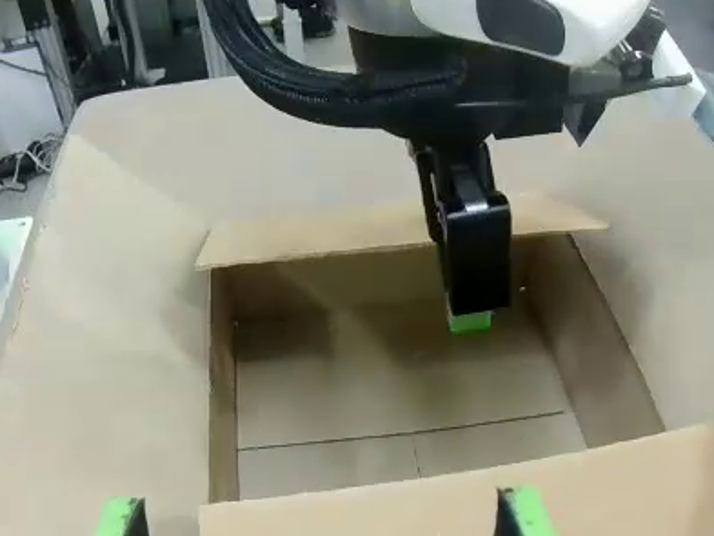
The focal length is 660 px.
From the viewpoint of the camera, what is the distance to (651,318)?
35.5 centimetres

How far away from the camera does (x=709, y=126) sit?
6.171 feet

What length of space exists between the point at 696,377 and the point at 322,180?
0.427 meters

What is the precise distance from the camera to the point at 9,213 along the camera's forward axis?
2060mm

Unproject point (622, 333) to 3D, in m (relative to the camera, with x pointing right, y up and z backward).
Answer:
(0.161, -0.037, -0.376)

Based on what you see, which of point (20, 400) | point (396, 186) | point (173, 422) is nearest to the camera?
point (20, 400)

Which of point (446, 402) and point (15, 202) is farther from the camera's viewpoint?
point (15, 202)

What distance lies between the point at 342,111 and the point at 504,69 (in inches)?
2.63

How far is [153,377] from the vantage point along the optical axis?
0.325m

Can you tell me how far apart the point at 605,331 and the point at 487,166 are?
17.4 cm

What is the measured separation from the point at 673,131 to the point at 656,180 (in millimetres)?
32

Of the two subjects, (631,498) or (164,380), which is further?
(164,380)

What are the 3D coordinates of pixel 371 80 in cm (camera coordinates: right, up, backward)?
(0.6, 7.1, -24.4)

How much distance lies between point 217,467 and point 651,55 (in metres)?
0.302

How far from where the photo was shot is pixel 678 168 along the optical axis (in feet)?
1.162

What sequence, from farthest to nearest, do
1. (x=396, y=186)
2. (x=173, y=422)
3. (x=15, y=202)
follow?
(x=15, y=202)
(x=396, y=186)
(x=173, y=422)

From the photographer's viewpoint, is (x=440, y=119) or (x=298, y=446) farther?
(x=298, y=446)

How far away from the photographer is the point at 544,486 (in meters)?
0.258

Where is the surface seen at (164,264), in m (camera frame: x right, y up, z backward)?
(-0.116, 0.003, -0.388)

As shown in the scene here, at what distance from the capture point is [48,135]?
219.3cm

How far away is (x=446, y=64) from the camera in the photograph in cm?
24.3

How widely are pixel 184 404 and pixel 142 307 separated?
0.058m

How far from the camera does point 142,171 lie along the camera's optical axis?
681 mm
